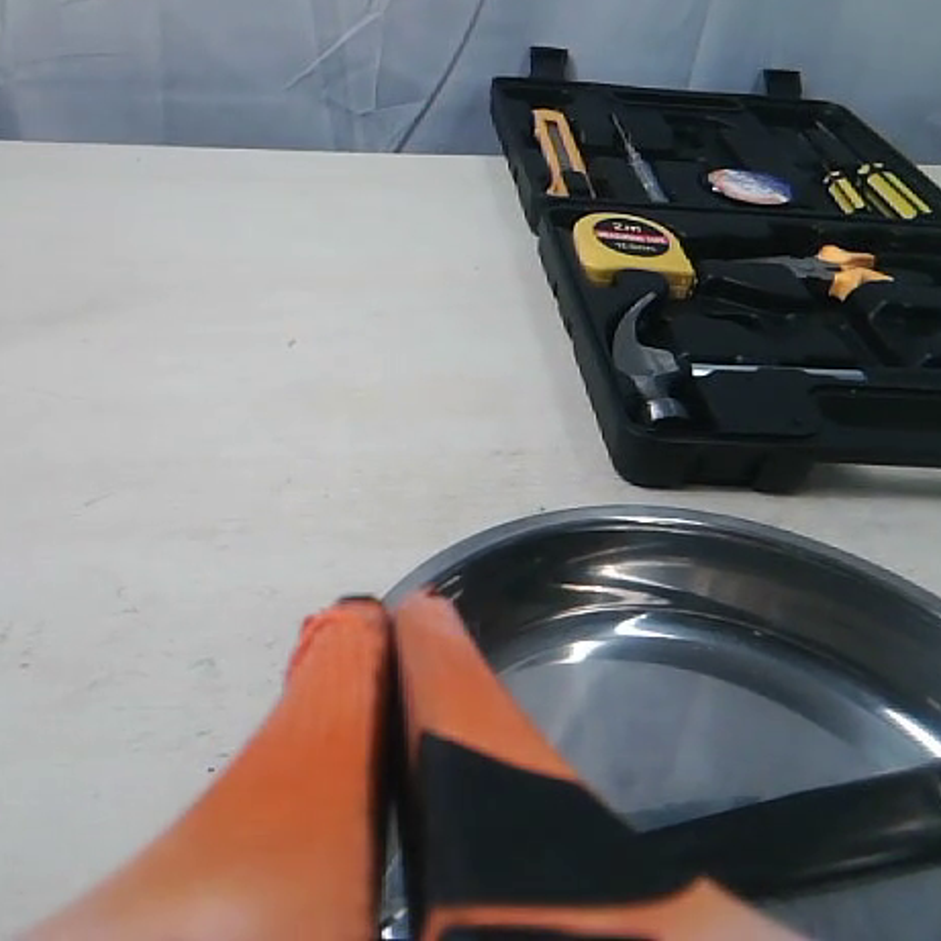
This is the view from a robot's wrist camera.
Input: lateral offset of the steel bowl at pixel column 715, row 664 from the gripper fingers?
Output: right by 11.0 cm
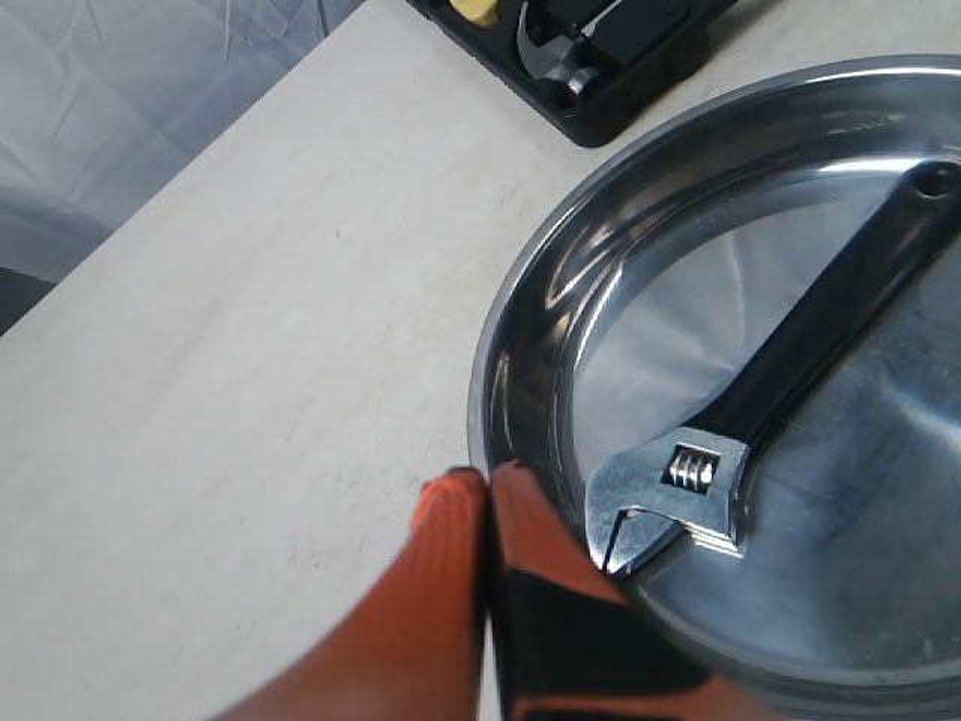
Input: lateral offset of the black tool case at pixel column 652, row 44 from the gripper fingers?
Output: right by 8.1 cm
